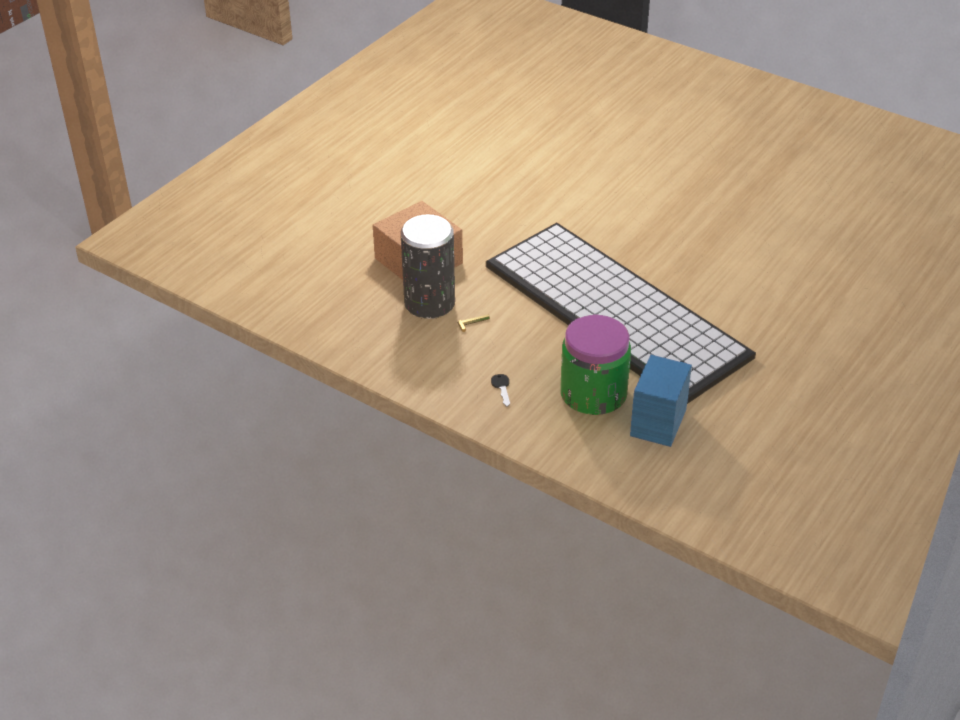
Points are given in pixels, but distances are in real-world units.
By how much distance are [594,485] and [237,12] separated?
2708mm

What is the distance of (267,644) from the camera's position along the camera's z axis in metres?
2.449

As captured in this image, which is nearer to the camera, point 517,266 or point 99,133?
point 517,266

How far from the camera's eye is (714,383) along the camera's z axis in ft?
5.704

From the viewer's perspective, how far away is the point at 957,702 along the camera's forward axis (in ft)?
7.325

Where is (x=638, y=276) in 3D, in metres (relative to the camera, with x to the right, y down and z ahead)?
(0.207, -0.109, 1.880)

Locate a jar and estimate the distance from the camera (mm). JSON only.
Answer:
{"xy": [595, 365], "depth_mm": 1653}

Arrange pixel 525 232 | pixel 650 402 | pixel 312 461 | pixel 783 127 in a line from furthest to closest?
pixel 312 461
pixel 783 127
pixel 525 232
pixel 650 402

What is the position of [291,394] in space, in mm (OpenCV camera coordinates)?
(-381, 70, 2908)

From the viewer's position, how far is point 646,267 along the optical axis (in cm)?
191.6

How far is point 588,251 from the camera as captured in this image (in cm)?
191.5

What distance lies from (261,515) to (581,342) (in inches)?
46.32

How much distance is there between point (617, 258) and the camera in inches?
76.03

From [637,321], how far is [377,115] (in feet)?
2.030

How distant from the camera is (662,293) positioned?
1854 millimetres

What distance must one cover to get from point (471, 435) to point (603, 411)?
15.9 centimetres

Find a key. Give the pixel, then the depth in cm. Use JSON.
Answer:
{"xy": [502, 386], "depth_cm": 174.2}

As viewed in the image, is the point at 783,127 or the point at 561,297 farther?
the point at 783,127

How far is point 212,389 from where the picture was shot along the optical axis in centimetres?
292.0
